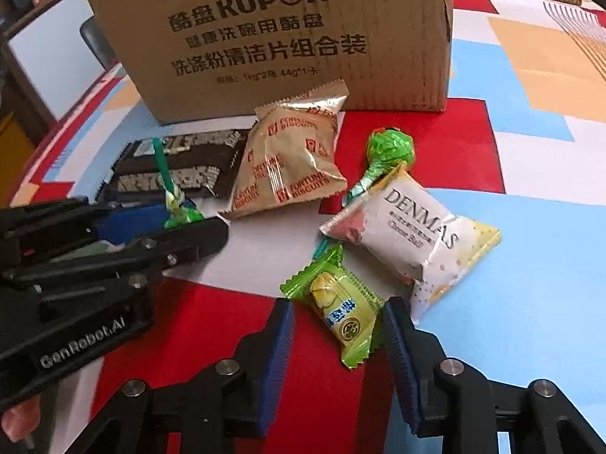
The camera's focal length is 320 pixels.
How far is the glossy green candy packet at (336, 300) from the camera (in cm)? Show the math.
True size ≈ 4.1 cm
Opposite edges: (309, 265), (373, 348)
Size in the image = √((373 − 309)² + (348 − 265)²) = 105 px
Depth = focal length × true size / size in the image = 320 × 4.1 / 105 = 12.5 cm
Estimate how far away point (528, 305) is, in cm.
11.6
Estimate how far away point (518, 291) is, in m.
0.12
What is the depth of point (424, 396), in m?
0.07
